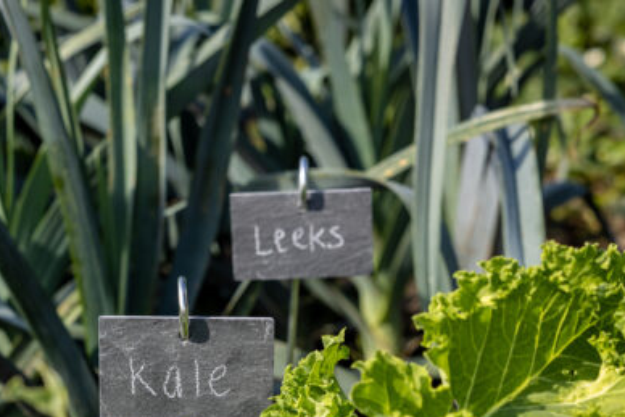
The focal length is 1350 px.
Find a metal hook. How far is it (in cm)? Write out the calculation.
Position in the image: (182, 308)
Edges: (181, 276), (186, 338)
Apparent size = sqrt((186 - 181)^2 + (338 - 276)^2) = 62 px
Physical size: about 3.5 cm
Distance = focal length * physical size / apparent size = 1350 * 3.5 / 62 = 76.2 cm
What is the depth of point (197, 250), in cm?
106.6
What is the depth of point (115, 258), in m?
1.014
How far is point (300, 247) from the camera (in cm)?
91.2
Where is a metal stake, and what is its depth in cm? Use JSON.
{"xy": [293, 308], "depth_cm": 94.8}
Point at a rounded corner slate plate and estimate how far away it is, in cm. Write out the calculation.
Position in the image: (184, 369)
Edges: (99, 371), (273, 369)
Apparent size = sqrt((273 - 99)^2 + (371 - 369)^2) = 174 px
Physical size: about 9.9 cm
Distance = focal length * physical size / apparent size = 1350 * 9.9 / 174 = 76.8 cm
